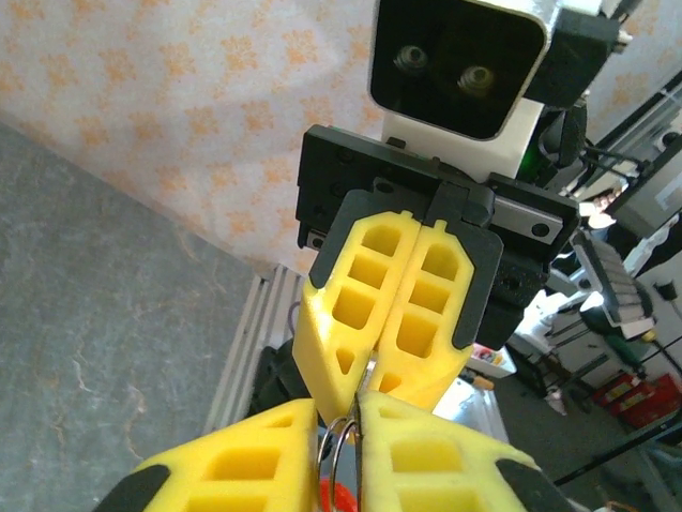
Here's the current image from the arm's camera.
[request] Tell me the distance from the viewpoint to the point at (545, 366).
[reply] around 340 cm
[request] Find the depth of the point at (566, 405).
[reply] around 347 cm
[request] For this image, is the camera closer to the point at (472, 86) or not, when compared with the point at (658, 453)? Return a boolean.
[reply] true
[request] I'd like the distance from the camera to the point at (468, 49).
[reply] around 10 cm
[request] Where along the depth axis is the point at (566, 386), counting from the camera?
[reply] around 342 cm
[request] For this image, determine the depth of the point at (318, 26).
[reply] around 60 cm
[request] Distance from the point at (658, 453) to the point at (566, 386)?
[reply] around 70 cm
[request] Next, the distance between the point at (545, 366) and the point at (472, 86).
[reply] around 378 cm
